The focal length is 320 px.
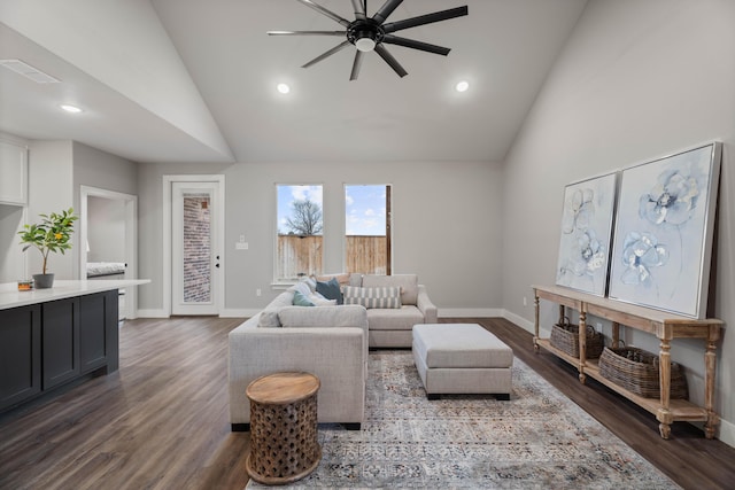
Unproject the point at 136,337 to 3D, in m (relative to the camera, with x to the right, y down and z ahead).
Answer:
(-3.17, 1.27, 4.42)

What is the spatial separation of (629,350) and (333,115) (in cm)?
439

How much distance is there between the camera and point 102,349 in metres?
3.16

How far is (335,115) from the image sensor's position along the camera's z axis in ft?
15.5

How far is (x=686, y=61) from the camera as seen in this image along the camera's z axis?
236 centimetres

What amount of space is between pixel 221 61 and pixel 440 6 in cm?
266

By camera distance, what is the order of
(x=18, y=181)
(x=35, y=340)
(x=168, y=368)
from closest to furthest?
(x=35, y=340)
(x=168, y=368)
(x=18, y=181)

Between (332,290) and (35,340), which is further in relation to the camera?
(332,290)

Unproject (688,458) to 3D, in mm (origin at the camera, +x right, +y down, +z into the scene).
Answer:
(1911, 1272, 1921)

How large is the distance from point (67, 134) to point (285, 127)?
268cm

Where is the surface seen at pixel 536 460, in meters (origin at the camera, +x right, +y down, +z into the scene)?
(0.99, 1.26, 1.89)

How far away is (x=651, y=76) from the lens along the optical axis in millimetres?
2650

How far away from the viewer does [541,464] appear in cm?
186

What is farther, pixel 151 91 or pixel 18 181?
pixel 18 181

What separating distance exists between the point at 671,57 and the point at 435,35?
7.30 feet

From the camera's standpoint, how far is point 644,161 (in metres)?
2.64

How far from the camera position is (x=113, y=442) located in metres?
2.12

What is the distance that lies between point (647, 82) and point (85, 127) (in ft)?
19.0

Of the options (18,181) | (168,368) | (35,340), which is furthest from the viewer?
(18,181)

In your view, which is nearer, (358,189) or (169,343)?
(169,343)

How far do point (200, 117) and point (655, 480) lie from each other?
18.3ft

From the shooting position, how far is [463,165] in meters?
5.58

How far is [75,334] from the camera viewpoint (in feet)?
9.45
